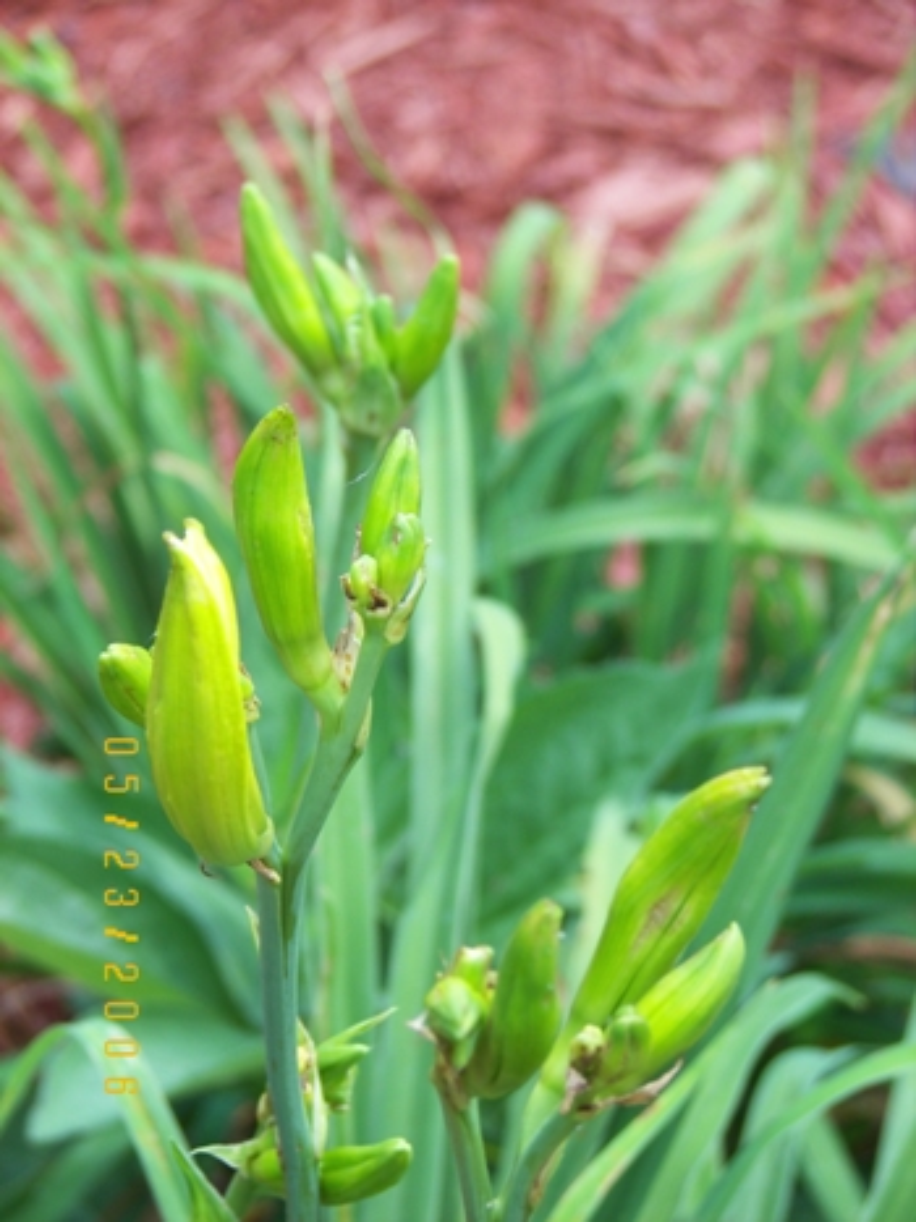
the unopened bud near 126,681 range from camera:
391 mm
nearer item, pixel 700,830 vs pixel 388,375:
pixel 700,830
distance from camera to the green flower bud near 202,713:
362 mm
